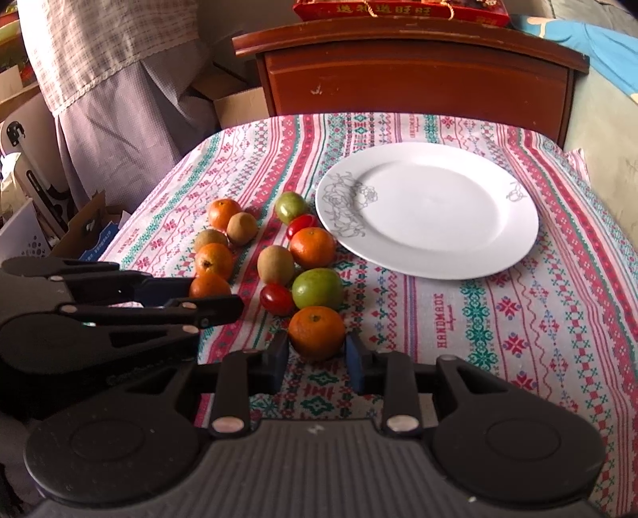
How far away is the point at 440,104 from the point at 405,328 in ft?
1.04

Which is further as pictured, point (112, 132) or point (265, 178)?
point (112, 132)

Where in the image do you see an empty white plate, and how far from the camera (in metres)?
[431,207], 0.248 metres

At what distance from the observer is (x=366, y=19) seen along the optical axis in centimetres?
25.0

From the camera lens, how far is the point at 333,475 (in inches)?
1.70

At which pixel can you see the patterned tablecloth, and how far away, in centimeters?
(498, 318), 16.7 centimeters

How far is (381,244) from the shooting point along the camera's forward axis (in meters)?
0.21

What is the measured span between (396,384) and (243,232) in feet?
0.65

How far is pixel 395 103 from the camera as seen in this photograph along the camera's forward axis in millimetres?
339

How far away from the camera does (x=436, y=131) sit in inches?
13.44

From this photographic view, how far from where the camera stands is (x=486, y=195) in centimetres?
25.0

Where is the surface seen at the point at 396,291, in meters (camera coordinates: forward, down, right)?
(0.197, 0.016, 0.056)

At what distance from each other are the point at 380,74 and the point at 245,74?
542 millimetres

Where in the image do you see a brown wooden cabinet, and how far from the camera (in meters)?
(419,75), 0.303 meters

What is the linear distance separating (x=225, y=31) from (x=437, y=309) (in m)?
0.84

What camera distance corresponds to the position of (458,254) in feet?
0.67

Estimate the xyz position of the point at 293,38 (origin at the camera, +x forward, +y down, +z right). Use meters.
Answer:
(0.280, -0.279, -0.026)

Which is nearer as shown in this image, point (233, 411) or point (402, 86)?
point (233, 411)

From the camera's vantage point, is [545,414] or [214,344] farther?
[214,344]

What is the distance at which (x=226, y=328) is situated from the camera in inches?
7.79
